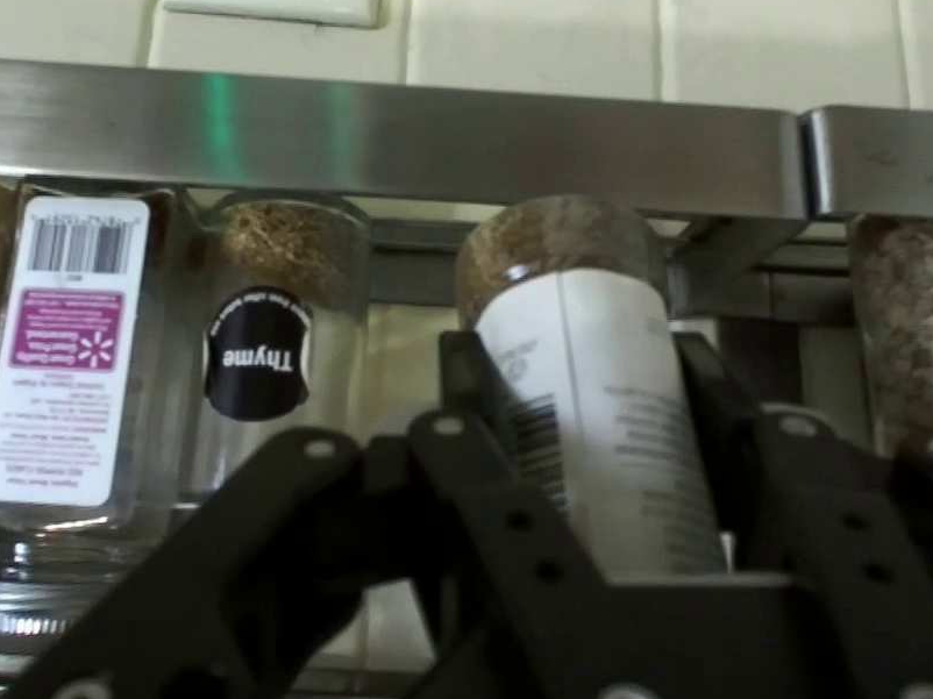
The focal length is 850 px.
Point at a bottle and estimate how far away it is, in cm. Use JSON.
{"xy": [563, 307], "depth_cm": 14.9}
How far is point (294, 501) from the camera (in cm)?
10.7
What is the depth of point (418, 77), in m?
0.274
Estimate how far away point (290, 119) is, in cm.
17.3
